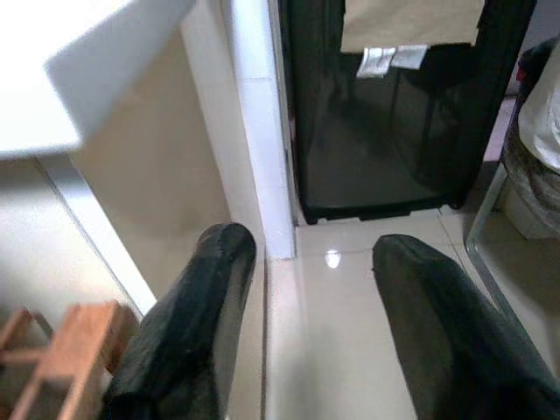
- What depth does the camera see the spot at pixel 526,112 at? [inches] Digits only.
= 25.8
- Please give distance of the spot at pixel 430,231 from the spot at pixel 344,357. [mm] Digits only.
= 492
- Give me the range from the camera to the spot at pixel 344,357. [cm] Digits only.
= 89.2
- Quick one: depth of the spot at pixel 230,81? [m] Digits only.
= 0.718
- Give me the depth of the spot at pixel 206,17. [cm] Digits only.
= 54.0
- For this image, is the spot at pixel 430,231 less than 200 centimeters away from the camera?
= Yes.
